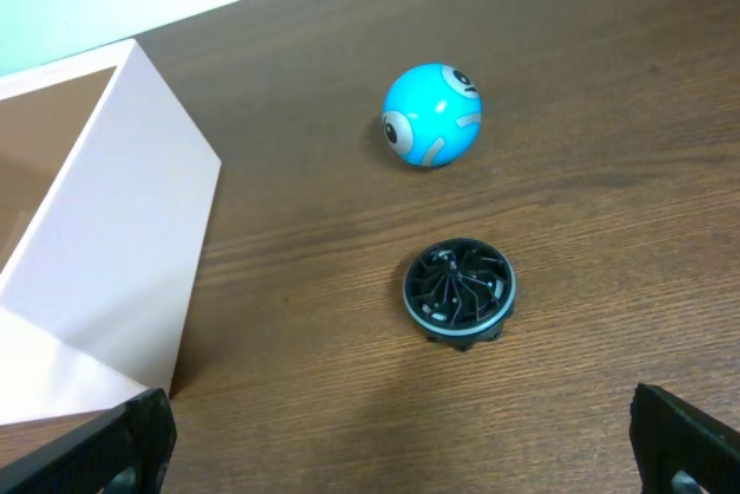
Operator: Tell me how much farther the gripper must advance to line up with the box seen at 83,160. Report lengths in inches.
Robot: The box seen at 83,160: 5.7 in.
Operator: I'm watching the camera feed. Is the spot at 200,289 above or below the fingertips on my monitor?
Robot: The spot at 200,289 appears above the fingertips in the image.
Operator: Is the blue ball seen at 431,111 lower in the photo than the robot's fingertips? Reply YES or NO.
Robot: NO.
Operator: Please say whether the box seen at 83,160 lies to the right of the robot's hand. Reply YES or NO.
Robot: NO
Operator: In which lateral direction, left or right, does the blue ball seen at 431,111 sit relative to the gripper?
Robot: My answer: right.
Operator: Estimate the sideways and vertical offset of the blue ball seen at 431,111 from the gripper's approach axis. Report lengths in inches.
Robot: Move 0.9 in right and 1.4 in up.
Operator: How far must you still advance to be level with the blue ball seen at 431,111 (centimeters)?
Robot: The blue ball seen at 431,111 is 18.8 cm ahead.
